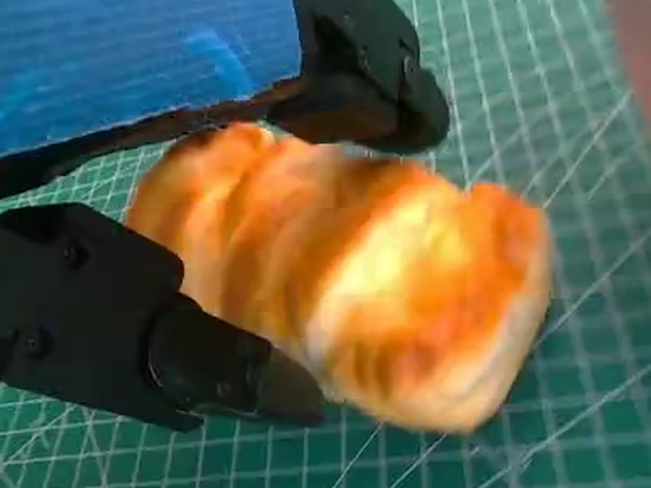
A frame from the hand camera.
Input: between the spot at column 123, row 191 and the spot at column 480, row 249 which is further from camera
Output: The spot at column 123, row 191.
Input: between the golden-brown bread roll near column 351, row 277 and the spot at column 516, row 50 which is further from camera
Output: The spot at column 516, row 50.
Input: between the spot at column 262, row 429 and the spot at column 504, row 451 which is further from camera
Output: The spot at column 262, row 429.
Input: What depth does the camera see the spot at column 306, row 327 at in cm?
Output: 12.5 centimetres.
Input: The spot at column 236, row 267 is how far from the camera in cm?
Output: 13.7 centimetres.
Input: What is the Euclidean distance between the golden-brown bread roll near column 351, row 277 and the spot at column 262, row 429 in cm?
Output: 5.6 centimetres.
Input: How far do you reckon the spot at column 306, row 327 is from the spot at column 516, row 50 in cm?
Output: 14.1 centimetres.
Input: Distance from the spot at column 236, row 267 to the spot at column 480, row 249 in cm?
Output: 5.1 centimetres.
